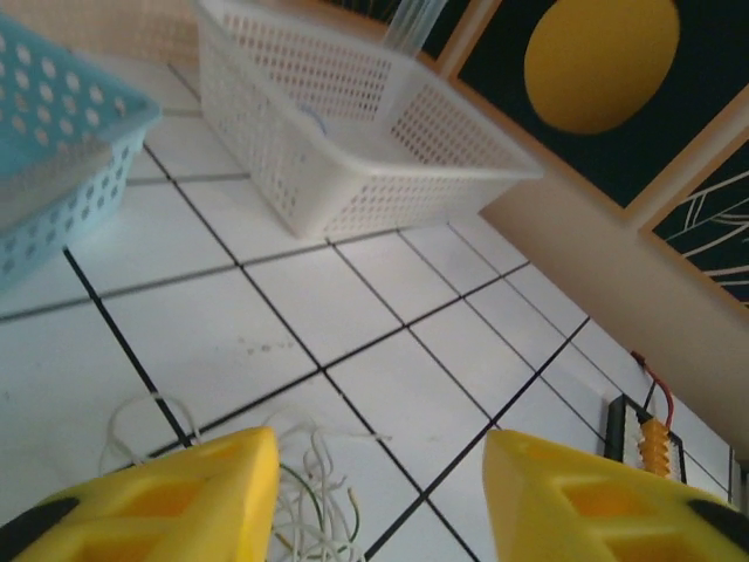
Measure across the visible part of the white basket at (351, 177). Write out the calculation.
Physical span ≈ 32.9 cm
Edge pixels: (200, 95), (500, 194)
Apparent span = √((500 − 200)² + (194 − 95)²) = 316 px
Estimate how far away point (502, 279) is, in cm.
53.3
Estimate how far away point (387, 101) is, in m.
0.636
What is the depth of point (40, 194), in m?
0.192
